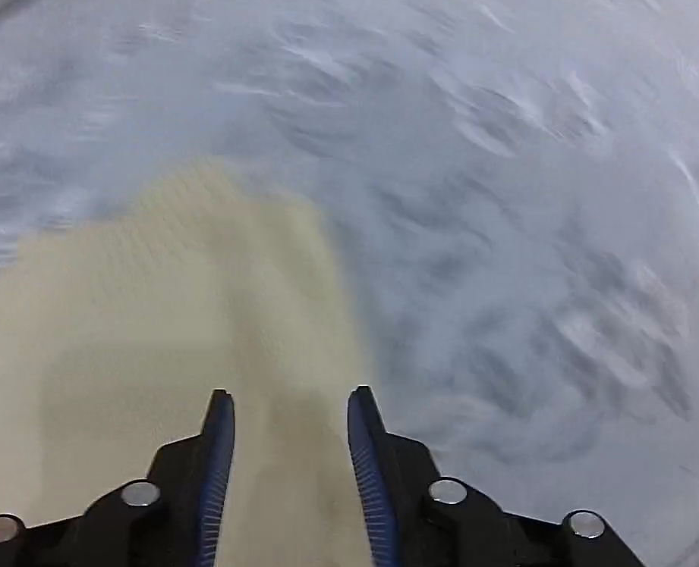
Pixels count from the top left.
What depth would a depth sensor at the camera report for pixel 590,131? [centimeters] Tell me briefly.
Looks like 26.5 centimeters.
Tell me the distance from the viewpoint to pixel 301,338. [centimeters] Tell me briefly.
The depth is 21.8 centimeters.
Out of pixel 123,132 and pixel 132,350, which one is the farther away? Tell me briefly.
Pixel 123,132 is further away.
